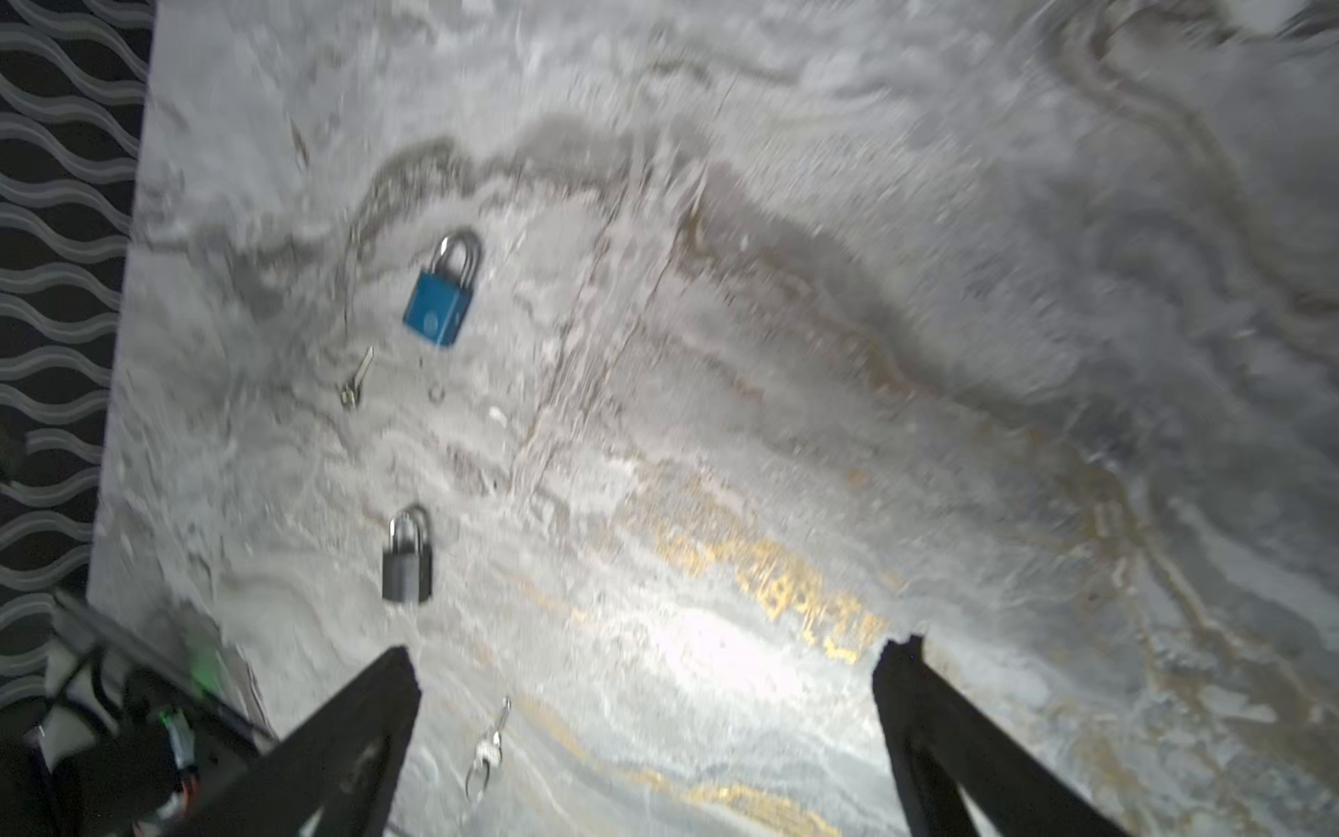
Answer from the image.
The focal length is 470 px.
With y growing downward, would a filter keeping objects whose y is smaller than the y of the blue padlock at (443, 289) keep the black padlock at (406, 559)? no
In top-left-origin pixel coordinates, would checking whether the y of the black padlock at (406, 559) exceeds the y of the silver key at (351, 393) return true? yes
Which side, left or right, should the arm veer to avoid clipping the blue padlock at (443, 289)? right
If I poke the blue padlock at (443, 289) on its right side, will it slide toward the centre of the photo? no
